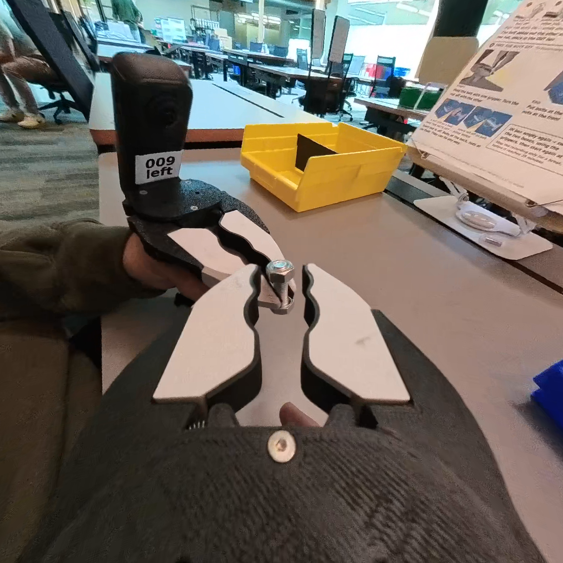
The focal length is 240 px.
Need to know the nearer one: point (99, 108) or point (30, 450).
Point (30, 450)

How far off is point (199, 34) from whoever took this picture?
Roughly 188.5 inches

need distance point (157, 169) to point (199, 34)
Roughly 272.2 inches

